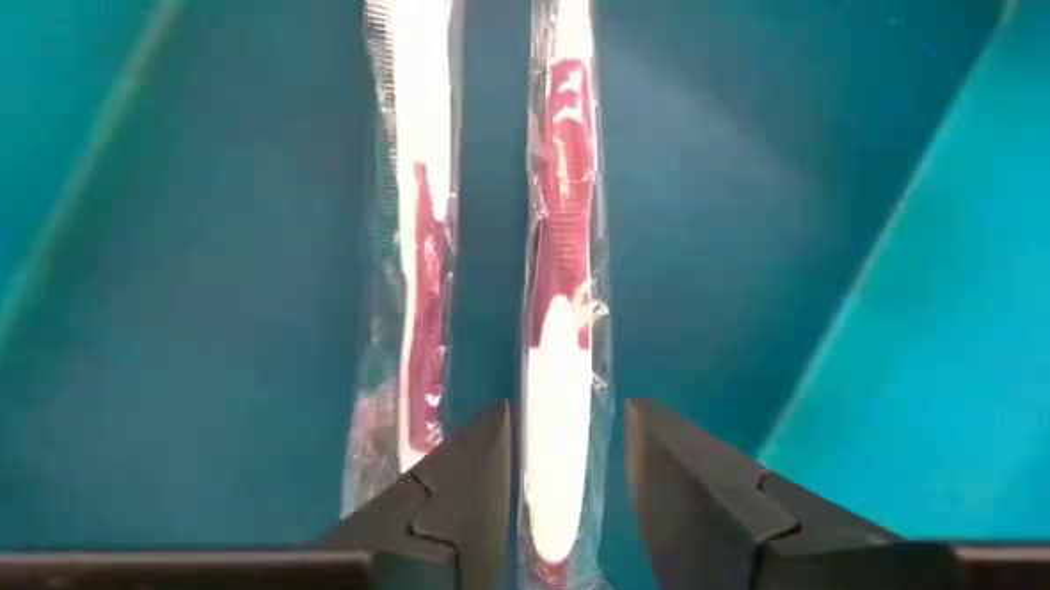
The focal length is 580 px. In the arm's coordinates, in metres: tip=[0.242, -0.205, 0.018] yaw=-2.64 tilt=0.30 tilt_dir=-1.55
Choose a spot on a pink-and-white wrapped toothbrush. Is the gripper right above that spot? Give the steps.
Pink-and-white wrapped toothbrush: at (560, 267)
Going straight down, the gripper lands at: (565, 403)
Error right in the picture ~ -0.002 m
Error up in the picture ~ 0.028 m
Picture right, in the arm's axes = (cos(yaw), sin(yaw)) = (cos(-2.64), sin(-2.64)) = (-0.877, -0.481)
Picture up, in the arm's axes = (-sin(yaw), cos(yaw)) = (0.481, -0.877)
Move = error right * picture right + error up * picture up = -0.002 * (-0.877, -0.481) + 0.028 * (0.481, -0.877) = (0.015, -0.024) m
Target = tip + move = (0.242, -0.205) + (0.015, -0.024) = (0.257, -0.229) m
Length of the move = sqrt(0.015**2 + (-0.024)**2) = 0.028 m
Lined up (within 0.02 m)? 0.028 >= 0.02, so no
